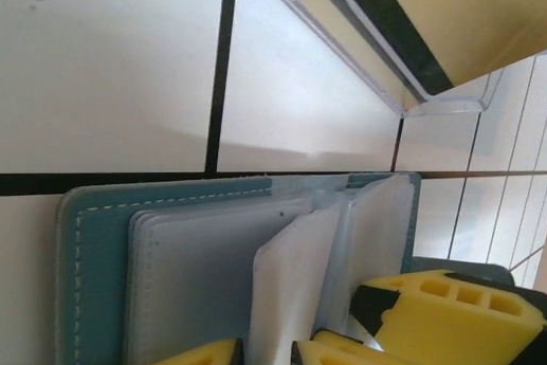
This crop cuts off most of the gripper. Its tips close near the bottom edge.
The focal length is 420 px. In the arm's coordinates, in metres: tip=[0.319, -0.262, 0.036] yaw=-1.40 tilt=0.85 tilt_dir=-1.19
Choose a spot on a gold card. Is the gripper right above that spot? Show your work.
Gold card: pixel (475, 4)
Spot straight below the gripper: (253, 351)
Offset right in the picture ~ 0.072 m
Offset up in the picture ~ 0.079 m
Picture right, in the arm's axes = (cos(yaw), sin(yaw)) = (cos(-1.40), sin(-1.40)) = (0.170, -0.985)
Picture up, in the arm's axes = (-sin(yaw), cos(yaw)) = (0.985, 0.170)
Move = offset right * picture right + offset up * picture up = 0.072 * (0.170, -0.985) + 0.079 * (0.985, 0.170) = (0.090, -0.057) m
Goal = tip + move = (0.319, -0.262) + (0.090, -0.057) = (0.409, -0.319) m
Distance to move = sqrt(0.090**2 + (-0.057)**2) = 0.107 m
Lined up (within 0.02 m)? 0.107 >= 0.02, so no
